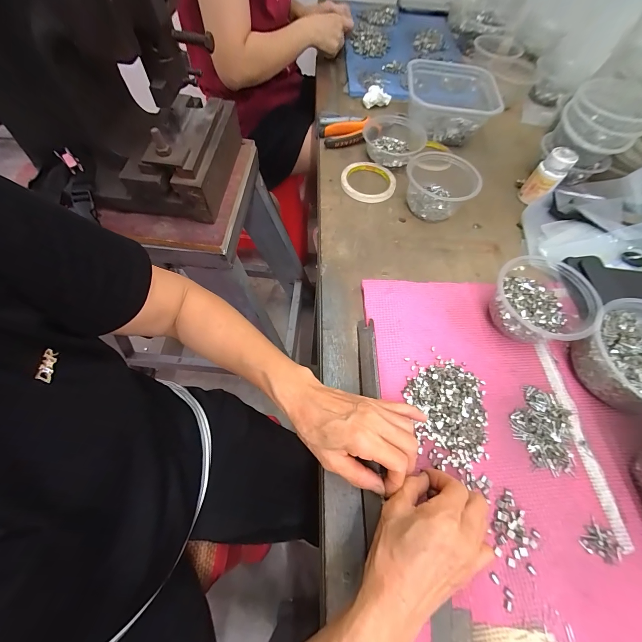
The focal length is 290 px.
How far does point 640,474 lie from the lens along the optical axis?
0.297m

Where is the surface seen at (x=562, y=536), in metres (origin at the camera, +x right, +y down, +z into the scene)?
(0.237, 0.212, 0.281)

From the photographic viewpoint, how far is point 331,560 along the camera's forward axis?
27.2 centimetres

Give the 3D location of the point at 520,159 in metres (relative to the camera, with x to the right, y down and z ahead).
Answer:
(0.404, -0.326, 0.579)

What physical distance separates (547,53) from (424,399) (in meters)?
0.878

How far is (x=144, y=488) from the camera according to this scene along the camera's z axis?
29.1cm

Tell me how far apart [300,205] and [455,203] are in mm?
837

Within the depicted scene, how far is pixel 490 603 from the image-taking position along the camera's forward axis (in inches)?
10.08

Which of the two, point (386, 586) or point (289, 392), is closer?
point (386, 586)

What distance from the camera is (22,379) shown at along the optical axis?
7.00 inches

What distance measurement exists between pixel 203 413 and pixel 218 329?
201mm

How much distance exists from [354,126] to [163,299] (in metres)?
0.497

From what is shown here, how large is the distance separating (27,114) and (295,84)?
597mm

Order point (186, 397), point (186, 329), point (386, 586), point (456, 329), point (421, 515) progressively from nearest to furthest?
point (386, 586), point (421, 515), point (186, 329), point (456, 329), point (186, 397)

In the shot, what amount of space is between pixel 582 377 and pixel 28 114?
32.46 inches

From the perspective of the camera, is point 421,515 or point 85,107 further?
point 85,107

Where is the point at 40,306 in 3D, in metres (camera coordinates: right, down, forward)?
(-0.187, -0.010, 0.191)

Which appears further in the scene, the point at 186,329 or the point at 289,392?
the point at 186,329

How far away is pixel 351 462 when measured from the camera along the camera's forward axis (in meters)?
0.271

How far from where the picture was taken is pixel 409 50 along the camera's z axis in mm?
765

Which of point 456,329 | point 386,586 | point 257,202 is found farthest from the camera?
point 257,202

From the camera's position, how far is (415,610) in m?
0.202

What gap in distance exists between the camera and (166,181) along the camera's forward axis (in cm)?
43.8
